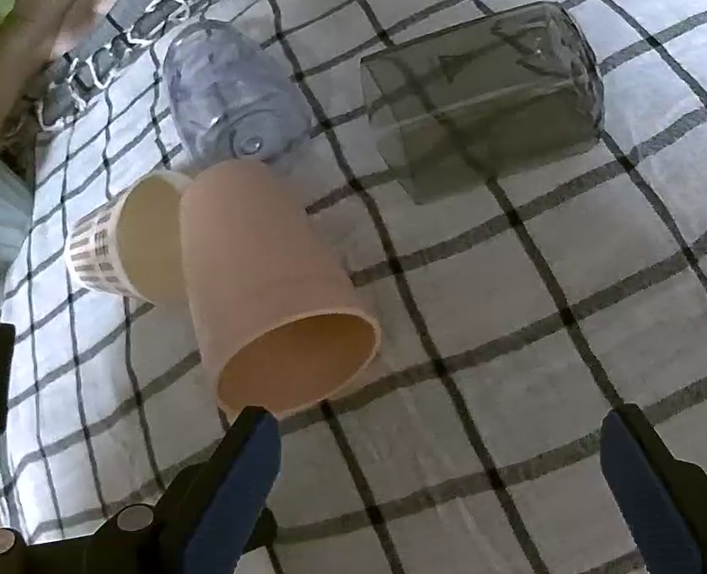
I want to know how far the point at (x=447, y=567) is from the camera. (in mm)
About 192 mm
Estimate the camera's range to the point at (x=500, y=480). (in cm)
About 19.4 cm
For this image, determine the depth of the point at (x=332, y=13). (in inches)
About 13.0 in
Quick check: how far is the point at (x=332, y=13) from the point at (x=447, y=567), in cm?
About 34.5 cm
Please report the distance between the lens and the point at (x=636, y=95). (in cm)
About 21.5 cm
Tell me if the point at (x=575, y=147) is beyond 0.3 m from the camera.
No
